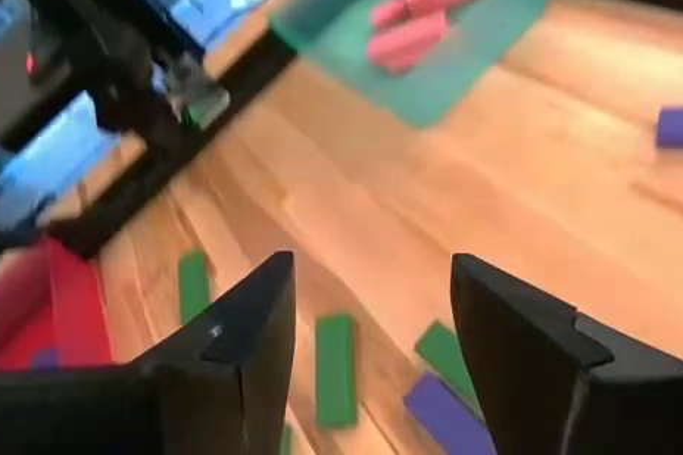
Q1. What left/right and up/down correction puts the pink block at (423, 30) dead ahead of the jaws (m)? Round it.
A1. 0.07m right / 0.04m up

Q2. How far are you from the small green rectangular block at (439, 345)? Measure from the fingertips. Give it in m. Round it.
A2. 0.21m

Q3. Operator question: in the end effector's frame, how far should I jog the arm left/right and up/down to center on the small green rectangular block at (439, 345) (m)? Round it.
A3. 0.05m right / 0.14m down

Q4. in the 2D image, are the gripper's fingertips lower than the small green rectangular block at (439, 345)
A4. no

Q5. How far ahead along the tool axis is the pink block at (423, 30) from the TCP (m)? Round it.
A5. 0.38m

